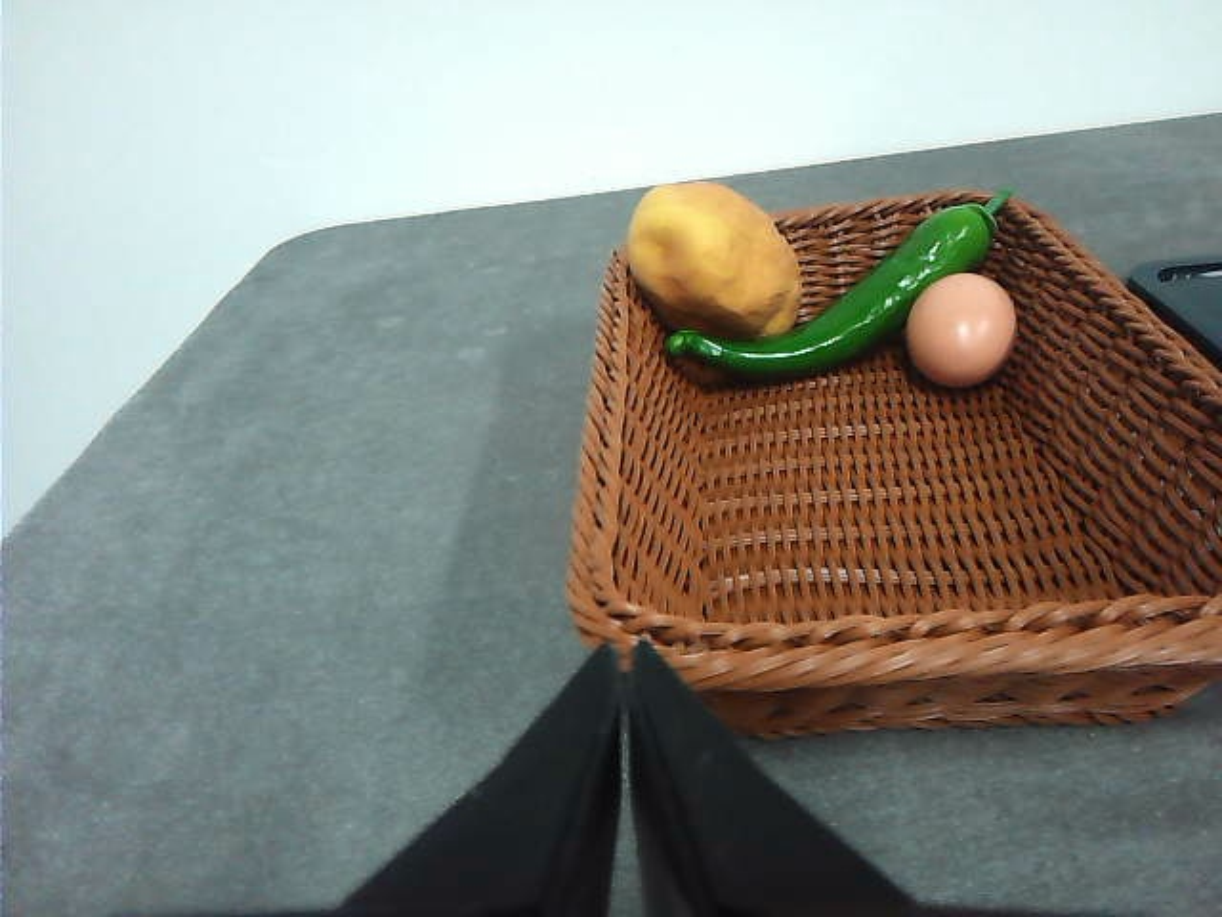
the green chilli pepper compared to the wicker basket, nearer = the wicker basket
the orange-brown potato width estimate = 2.9 inches
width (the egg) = 1.7 inches
